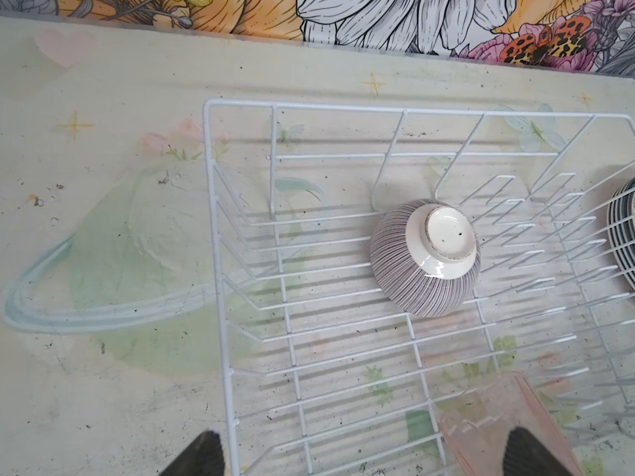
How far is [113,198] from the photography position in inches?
13.90

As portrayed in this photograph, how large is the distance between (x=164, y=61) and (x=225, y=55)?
65mm

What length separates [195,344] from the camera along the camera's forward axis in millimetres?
315

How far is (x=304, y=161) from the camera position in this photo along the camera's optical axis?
404 mm

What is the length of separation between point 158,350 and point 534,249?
41.7cm

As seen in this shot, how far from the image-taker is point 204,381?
30.4cm

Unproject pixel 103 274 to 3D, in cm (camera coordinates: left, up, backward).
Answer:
(17.6, -3.0, -32.6)

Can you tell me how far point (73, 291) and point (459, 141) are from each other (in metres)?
0.439

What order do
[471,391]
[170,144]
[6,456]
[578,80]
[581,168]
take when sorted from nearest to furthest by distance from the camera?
[6,456] → [471,391] → [170,144] → [581,168] → [578,80]

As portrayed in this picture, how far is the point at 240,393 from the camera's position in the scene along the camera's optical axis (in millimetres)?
305

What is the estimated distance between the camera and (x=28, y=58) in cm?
39.6

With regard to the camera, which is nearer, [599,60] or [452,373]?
[452,373]

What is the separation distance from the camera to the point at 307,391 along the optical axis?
31.2 centimetres

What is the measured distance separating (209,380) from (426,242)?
0.211 meters

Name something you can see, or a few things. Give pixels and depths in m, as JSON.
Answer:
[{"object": "ribbed bowl", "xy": [425, 261], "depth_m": 0.295}]

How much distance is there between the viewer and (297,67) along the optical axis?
45.3 cm

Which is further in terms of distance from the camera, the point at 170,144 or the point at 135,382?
the point at 170,144

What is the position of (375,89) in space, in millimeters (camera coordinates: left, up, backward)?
(-78, 181, -462)
